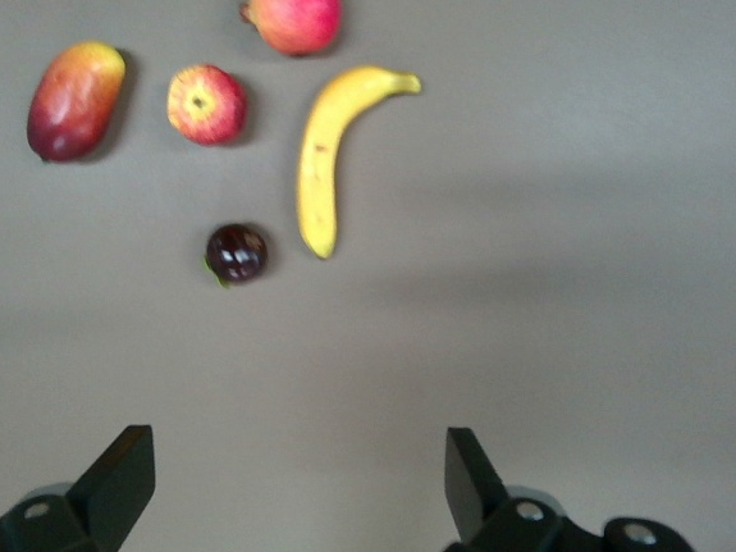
Shove the apple at (x=208, y=105) away from the banana at (x=333, y=150): does it go right or left in this picture?
A) left B) right
Answer: A) left
If the gripper were directly over the banana at (x=333, y=150) but should be over the apple at (x=208, y=105), which way should it shift to correct the error, left or right?
A) left B) right
Answer: A) left
Scanning this image left to right, as in English, would you reach the plum at (x=234, y=254) before or after the centre?
A) after B) before
Answer: B) before
Which way should the plum at (x=234, y=254) slide to reach the nearer side edge of the photo, right or left?
A) right B) left
Answer: B) left
